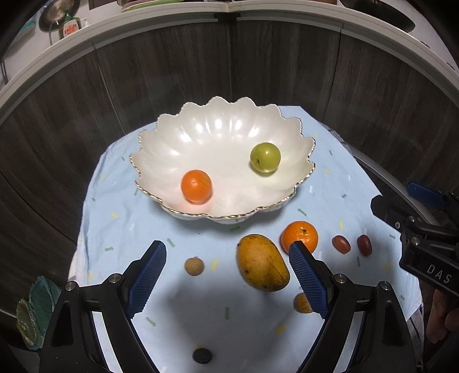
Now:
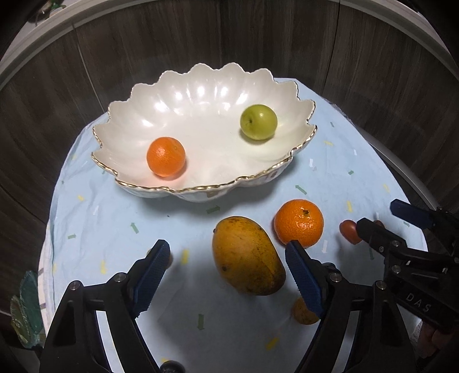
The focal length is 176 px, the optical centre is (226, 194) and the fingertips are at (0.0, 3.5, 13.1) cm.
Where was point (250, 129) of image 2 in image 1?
[258, 166]
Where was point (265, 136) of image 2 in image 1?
[271, 169]
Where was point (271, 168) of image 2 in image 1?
[280, 201]
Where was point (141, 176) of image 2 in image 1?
[177, 201]
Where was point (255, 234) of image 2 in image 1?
[268, 246]
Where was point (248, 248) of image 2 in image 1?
[263, 256]
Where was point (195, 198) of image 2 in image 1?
[226, 222]
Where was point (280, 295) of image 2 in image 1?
[286, 291]
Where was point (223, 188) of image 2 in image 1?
[247, 216]
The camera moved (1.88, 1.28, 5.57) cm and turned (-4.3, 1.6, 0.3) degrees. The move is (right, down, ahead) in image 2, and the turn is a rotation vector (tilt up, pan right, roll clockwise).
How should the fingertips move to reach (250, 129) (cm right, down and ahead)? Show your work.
Match in image 1: (258, 166)
Lens distortion: too large to triangulate
Depth ≈ 20.3 cm
Right of the camera ≈ 2.8 cm
Down from the camera ≈ -7.9 cm
From the fingertips = (right, down, depth) - fingertips = (2.8, -7.9, 20.3) - (0.0, 3.5, 13.1) = (2.8, -11.4, 7.2) cm
Is that point where the fingertips would close? no
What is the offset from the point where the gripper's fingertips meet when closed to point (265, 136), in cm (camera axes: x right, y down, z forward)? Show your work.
Match in image 1: (271, 169)
Lens distortion: too large to triangulate
Depth ≈ 20.4 cm
Right of the camera ≈ 4.7 cm
Down from the camera ≈ -7.1 cm
From the fingertips = (right, down, depth) - fingertips = (4.7, -7.1, 20.4) - (0.0, 3.5, 13.1) = (4.7, -10.6, 7.3) cm
Is that point where the fingertips would close? no
